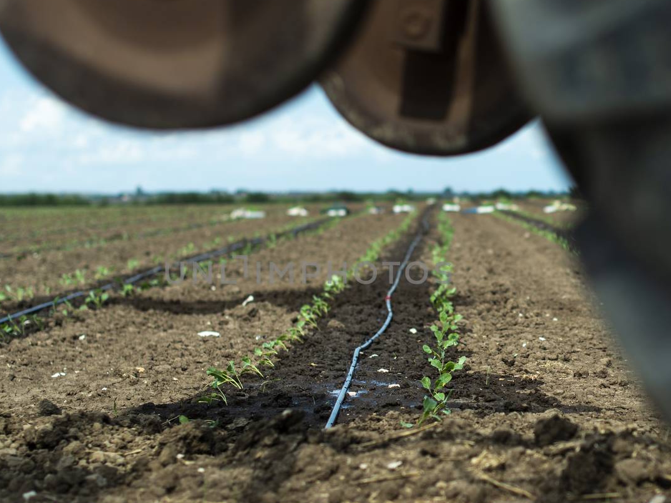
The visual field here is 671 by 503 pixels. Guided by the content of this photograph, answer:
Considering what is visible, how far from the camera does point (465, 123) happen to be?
236cm

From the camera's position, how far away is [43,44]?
183 centimetres

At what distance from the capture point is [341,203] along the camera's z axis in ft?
175

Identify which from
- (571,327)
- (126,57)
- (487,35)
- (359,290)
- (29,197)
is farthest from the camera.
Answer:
(29,197)

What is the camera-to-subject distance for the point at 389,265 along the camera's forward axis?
12616mm

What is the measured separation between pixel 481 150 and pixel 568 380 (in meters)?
3.54

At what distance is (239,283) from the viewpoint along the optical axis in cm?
1067

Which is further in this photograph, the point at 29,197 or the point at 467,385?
the point at 29,197

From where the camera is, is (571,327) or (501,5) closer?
(501,5)

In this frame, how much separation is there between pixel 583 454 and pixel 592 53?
2531mm

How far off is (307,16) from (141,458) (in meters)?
2.70

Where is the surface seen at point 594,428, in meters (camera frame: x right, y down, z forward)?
(1.14, 0.78, 3.93)

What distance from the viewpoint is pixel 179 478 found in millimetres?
3549

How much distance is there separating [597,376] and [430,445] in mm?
2460

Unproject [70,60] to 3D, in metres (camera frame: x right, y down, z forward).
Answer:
(-0.55, -0.40, 1.83)

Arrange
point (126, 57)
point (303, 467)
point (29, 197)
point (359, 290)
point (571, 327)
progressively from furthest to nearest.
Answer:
point (29, 197)
point (359, 290)
point (571, 327)
point (303, 467)
point (126, 57)

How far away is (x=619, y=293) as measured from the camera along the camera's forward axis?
1.14 meters

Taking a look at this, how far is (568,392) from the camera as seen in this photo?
17.4 feet

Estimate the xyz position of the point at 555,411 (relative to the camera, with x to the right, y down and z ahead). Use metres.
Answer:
(1.10, 0.80, 4.45)

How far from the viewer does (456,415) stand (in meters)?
4.29

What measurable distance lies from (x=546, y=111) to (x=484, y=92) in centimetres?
125

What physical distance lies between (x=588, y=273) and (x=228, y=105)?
0.83 m

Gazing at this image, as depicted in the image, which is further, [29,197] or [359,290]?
[29,197]
